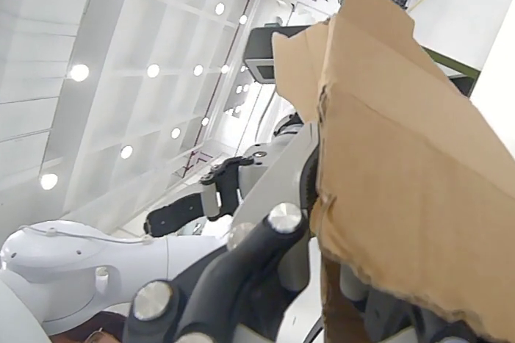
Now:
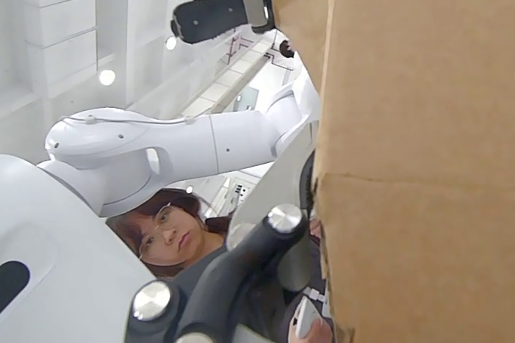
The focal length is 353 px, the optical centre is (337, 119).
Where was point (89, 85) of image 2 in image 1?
[27, 188]
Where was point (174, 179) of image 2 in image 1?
[117, 301]
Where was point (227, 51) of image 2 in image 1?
[184, 164]
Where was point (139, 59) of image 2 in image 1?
[86, 165]
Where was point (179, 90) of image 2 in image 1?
[123, 201]
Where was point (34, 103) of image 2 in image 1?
out of view
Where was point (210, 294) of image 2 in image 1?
on the gripper
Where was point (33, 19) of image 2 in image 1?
out of view
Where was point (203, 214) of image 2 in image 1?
out of view
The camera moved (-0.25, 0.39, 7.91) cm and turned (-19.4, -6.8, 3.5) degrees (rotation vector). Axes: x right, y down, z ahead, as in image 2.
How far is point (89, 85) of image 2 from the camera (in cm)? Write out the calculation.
Match in image 1: (27, 188)
Lens distortion: too large to triangulate
Depth ~ 442.1 cm
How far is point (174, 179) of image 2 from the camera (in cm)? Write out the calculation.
Match in image 1: (117, 301)
Lens distortion: too large to triangulate
Depth ~ 48.8 cm
